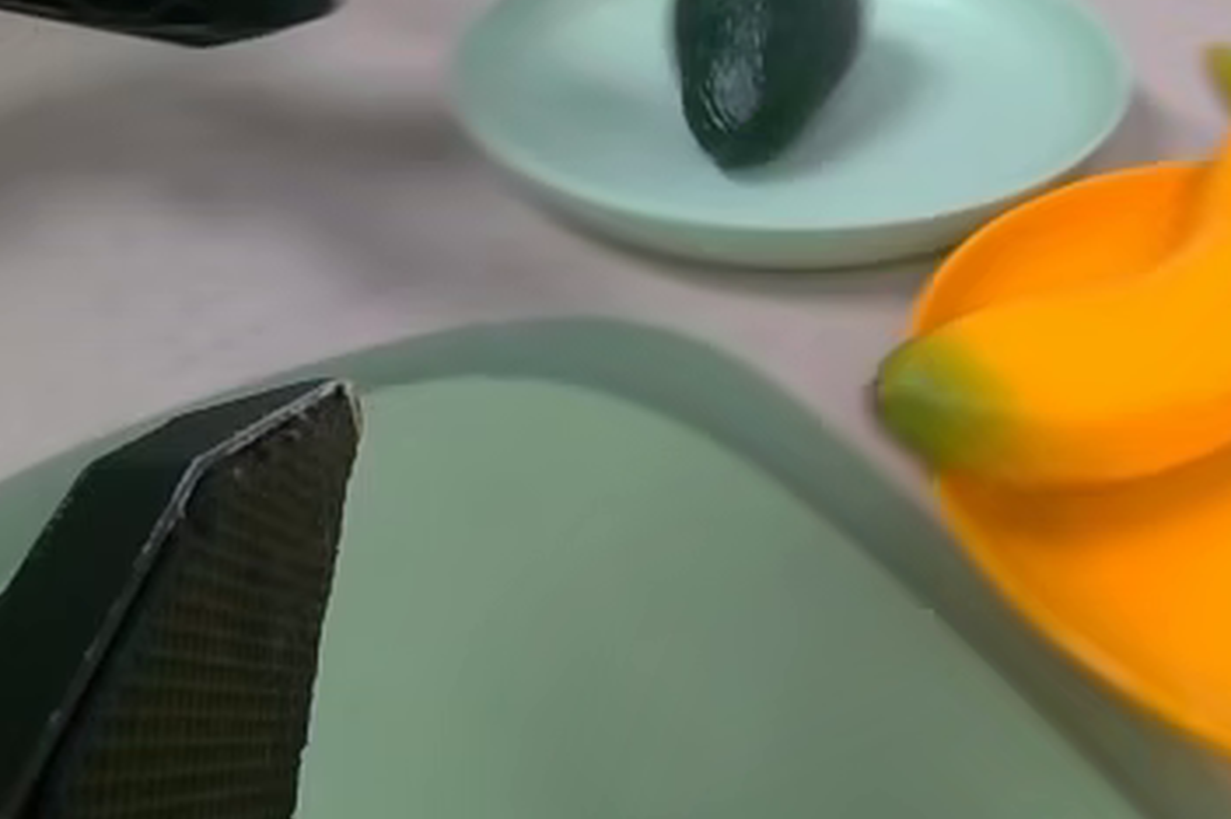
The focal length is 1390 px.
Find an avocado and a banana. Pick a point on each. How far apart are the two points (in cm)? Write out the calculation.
Avocado: at (767, 12), depth ≈ 36.1 cm
Banana: at (1134, 379), depth ≈ 25.2 cm
Difference across the image ≈ 11.0 cm
Depth difference = 36.1 - 25.2 = 10.9 cm
Distance = √(difference across the image² + depth difference²) = √(11.0² + 10.9²) = 15.5 cm
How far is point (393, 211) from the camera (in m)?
0.36
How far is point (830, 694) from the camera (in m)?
0.23
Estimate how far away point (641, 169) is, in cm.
37.5
